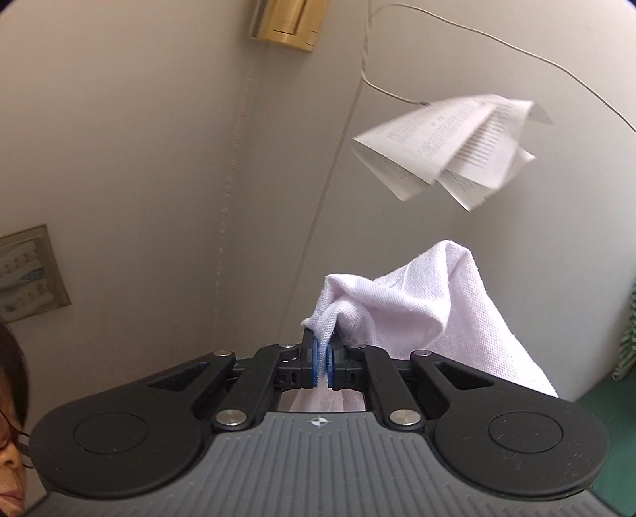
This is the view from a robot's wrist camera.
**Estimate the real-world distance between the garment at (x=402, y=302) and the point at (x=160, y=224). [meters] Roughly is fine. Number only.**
1.41

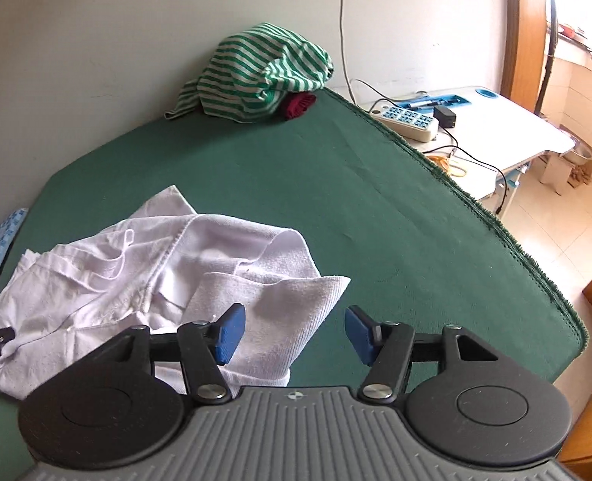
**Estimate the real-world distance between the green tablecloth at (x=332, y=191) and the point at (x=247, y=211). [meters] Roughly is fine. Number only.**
0.09

